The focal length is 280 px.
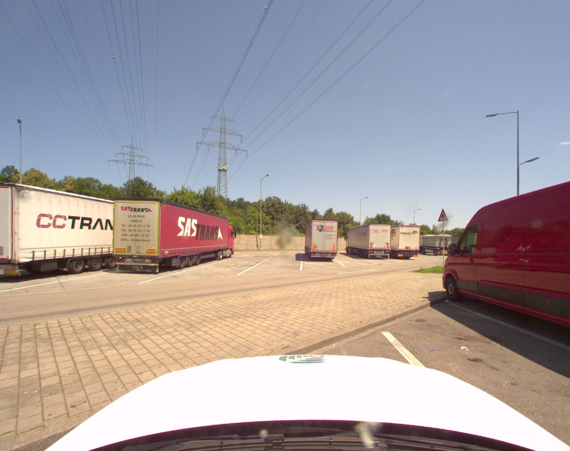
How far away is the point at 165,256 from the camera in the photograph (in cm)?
1595

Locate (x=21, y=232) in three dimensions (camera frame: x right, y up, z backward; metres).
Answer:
(-10.82, -0.35, -12.22)

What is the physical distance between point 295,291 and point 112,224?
14158 millimetres

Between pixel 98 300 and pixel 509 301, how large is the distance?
10342 mm

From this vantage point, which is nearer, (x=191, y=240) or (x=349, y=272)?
(x=349, y=272)

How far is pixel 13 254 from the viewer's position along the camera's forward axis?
11934mm

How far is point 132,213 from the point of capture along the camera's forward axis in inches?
611

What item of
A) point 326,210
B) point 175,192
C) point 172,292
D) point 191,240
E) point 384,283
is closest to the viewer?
point 172,292

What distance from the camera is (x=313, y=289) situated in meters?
9.11

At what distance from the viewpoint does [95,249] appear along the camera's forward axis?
16.3m

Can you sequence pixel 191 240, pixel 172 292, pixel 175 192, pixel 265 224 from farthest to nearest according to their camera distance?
pixel 265 224 → pixel 175 192 → pixel 191 240 → pixel 172 292

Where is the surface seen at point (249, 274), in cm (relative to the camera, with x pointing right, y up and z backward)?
(-203, -281, -1634)

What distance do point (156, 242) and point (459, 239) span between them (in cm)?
1365

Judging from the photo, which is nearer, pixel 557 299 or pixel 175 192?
pixel 557 299

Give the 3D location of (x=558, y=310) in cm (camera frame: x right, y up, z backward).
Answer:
(419, -127, -406)

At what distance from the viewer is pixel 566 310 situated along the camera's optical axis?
394 centimetres

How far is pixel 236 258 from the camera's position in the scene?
93.1 ft

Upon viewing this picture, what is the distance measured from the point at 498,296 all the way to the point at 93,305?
966cm

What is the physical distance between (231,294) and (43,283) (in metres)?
9.17

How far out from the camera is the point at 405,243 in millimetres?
32080

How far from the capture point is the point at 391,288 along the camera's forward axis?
30.4 ft

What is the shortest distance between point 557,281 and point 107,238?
19636 millimetres

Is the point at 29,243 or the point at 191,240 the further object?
the point at 191,240
